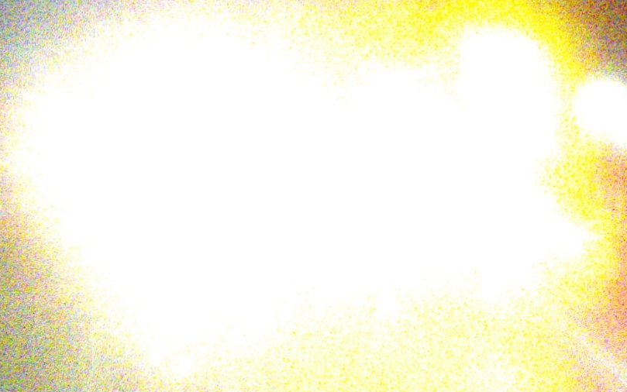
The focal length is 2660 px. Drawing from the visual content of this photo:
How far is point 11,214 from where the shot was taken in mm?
43724

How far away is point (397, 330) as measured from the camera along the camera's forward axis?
940 inches

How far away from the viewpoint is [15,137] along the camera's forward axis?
1727 inches

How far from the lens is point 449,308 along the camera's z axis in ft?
78.1

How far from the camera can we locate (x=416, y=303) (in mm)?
23801
